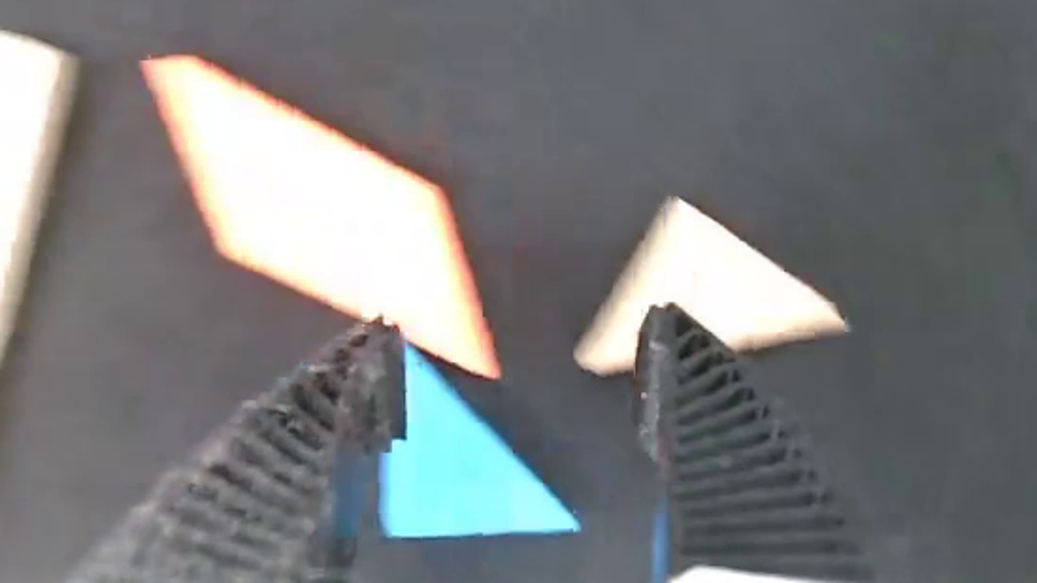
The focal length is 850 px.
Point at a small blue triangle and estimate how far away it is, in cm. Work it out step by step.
Position in the image: (455, 482)
Opposite edges: (390, 535), (495, 435)
Size in the image = √((495 - 390)² + (535 - 435)²) = 145 px
Actual size ≈ 2.6 cm
Depth = focal length × actual size / size in the image = 850 × 2.6 / 145 = 15.2 cm
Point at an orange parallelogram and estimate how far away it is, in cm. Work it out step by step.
Position in the image: (308, 208)
Opposite edges: (287, 284), (359, 145)
Size in the image = √((359 - 287)² + (284 - 145)²) = 157 px
Actual size ≈ 2.8 cm
Depth = focal length × actual size / size in the image = 850 × 2.8 / 157 = 15.2 cm
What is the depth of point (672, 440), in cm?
9.8
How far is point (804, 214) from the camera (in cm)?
16.4
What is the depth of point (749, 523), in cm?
8.6
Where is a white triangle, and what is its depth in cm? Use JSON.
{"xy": [691, 261], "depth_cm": 15.5}
